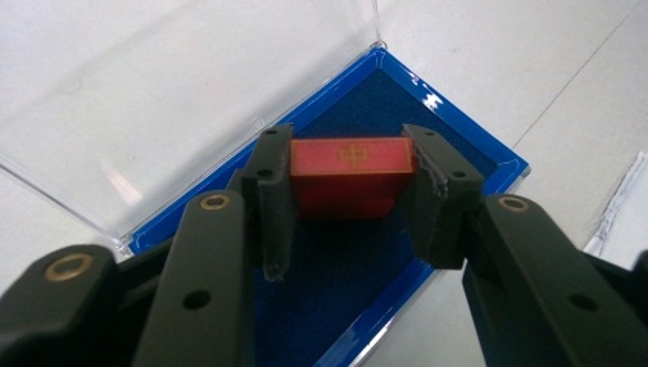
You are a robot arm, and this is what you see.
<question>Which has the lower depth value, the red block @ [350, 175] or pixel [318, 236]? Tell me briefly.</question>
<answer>I'd say the red block @ [350, 175].</answer>
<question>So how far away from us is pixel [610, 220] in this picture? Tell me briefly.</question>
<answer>5.5 inches or so.</answer>
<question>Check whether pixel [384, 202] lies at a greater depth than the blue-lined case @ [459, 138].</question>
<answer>No.</answer>
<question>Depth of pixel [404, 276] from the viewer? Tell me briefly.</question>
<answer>That's 4.6 inches.</answer>
